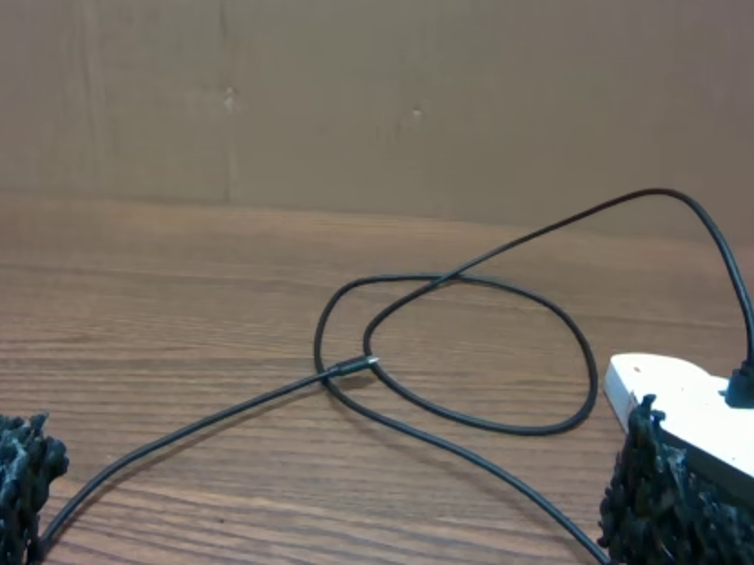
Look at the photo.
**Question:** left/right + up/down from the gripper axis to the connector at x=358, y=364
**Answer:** Shift 1.4 centimetres to the right and 16.7 centimetres down.

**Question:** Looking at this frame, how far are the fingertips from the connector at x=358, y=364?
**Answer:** I estimate 29.9 centimetres.

